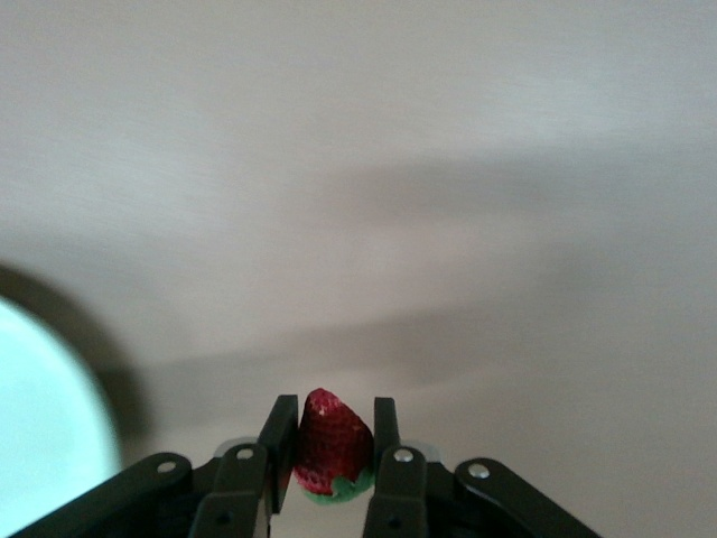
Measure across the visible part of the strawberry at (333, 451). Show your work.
Actual size: about 3.4 cm
Endpoints: (333, 395), (333, 502)
Size in the image = 502 - 395 = 107 px
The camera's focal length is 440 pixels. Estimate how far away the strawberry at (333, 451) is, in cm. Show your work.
Distance = focal length * actual size / size in the image = 440 * 3.4 / 107 = 14.0 cm
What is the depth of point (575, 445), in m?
0.27
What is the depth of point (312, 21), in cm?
20.8
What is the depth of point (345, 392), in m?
0.25
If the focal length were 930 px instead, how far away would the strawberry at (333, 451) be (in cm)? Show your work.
Distance = focal length * actual size / size in the image = 930 * 3.4 / 107 = 29.6 cm
